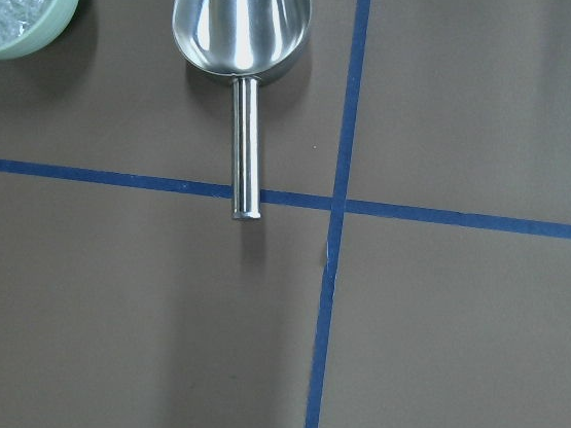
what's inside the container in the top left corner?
clear, icy-looking bits
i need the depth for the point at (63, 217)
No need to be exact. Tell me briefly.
The point at (63, 217) sits about 38 cm away.
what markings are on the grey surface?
blue crossing lines
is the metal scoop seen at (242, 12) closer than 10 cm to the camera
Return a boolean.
False
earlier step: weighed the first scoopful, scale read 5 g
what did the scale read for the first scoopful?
the scale read 5 g.
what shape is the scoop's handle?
it's a long, straight rod.
